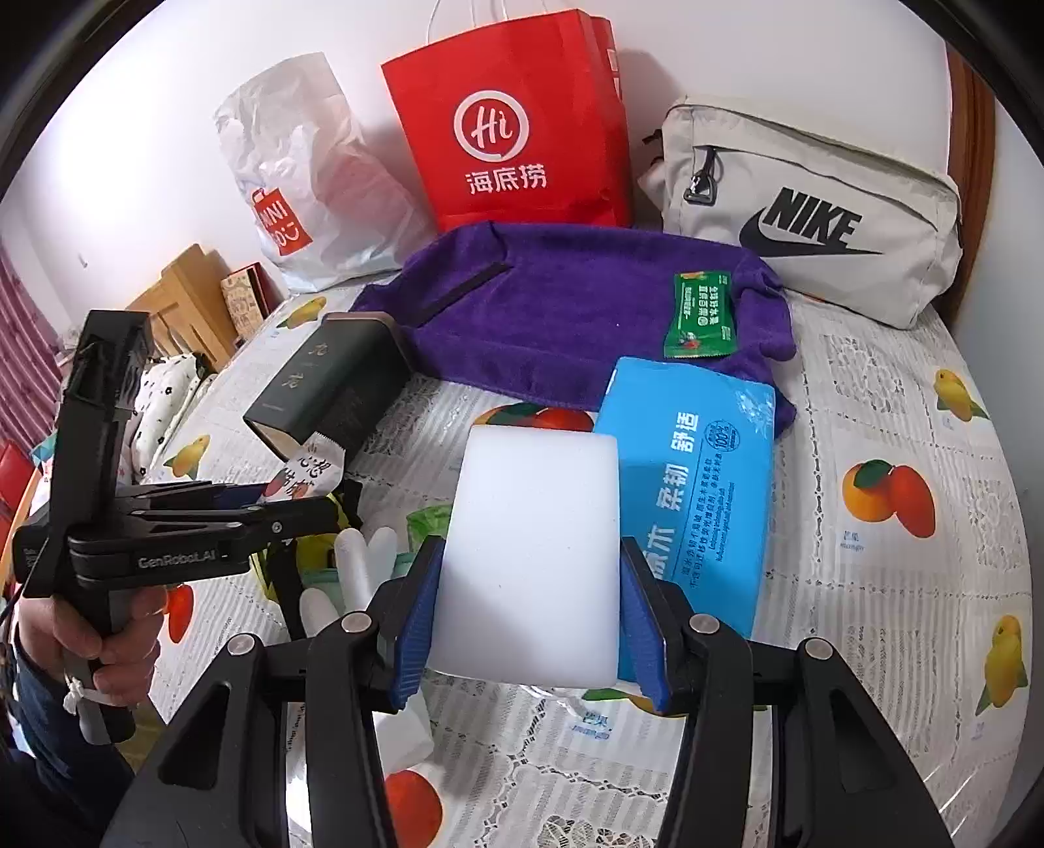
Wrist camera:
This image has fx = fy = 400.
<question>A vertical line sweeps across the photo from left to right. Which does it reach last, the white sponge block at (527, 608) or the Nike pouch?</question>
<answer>the Nike pouch</answer>
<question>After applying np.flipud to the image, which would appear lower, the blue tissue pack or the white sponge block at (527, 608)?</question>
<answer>the blue tissue pack</answer>
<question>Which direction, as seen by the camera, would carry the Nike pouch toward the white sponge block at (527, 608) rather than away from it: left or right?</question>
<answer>left</answer>
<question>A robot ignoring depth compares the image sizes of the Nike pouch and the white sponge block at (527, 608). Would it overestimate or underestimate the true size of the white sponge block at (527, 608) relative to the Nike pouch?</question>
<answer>overestimate</answer>
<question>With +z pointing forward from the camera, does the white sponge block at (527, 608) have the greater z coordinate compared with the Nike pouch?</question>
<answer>no</answer>
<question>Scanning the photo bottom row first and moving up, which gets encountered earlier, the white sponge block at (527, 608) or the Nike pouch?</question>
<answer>the white sponge block</answer>
